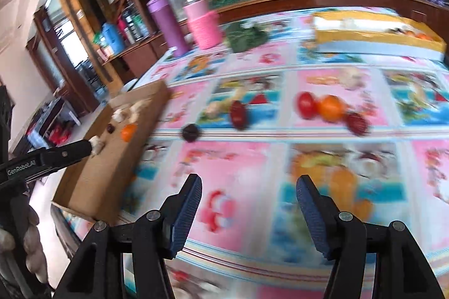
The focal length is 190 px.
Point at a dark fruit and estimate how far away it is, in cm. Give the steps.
Pixel: (237, 109)
Opposite edges: (236, 100), (240, 130)
Size in pixels = √((240 - 236)² + (130 - 100)²) = 30 px
True size ≈ 4.0 cm
Depth = focal length × true size / size in pixels = 190 × 4.0 / 30 = 25.3 cm
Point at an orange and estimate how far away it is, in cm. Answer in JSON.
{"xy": [332, 108], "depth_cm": 20.1}
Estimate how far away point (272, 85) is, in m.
0.298
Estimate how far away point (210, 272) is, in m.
0.132
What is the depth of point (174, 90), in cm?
39.2
